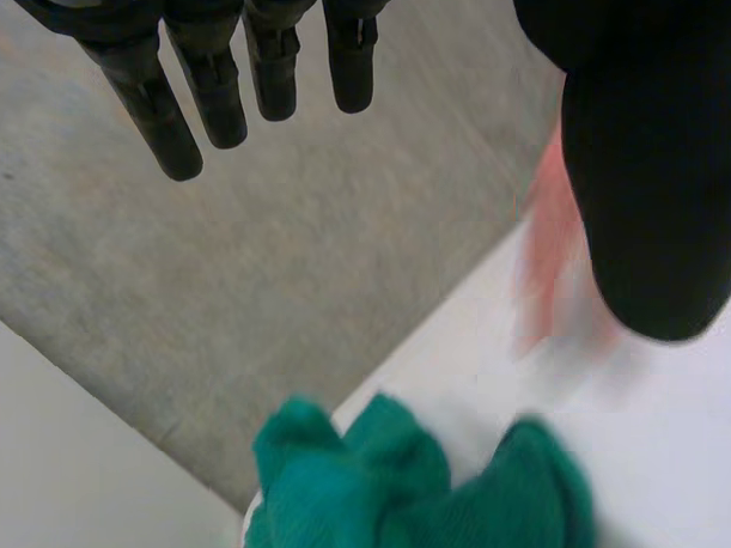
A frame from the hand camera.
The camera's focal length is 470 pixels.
Tell me if the surface at (x=10, y=513) is farther away than the surface at (x=509, y=85). Reply YES or NO. NO
Does the camera see the surface at (x=396, y=254) at a greater distance than the surface at (x=656, y=369)? Reply YES or NO. YES
Range to the surface at (x=286, y=153)? Report lengths in cm. Roughly is fine. 58
Please report the distance between the lens and the surface at (x=171, y=451). Report lengths in cm. Roughly is fine. 59
How far does the camera sit from the surface at (x=402, y=61)? Report lengths in cm. Roughly is fine. 60
what's the real distance the surface at (x=286, y=153) to the surface at (x=509, y=85)
Report lengths in cm. Roughly is fine. 31
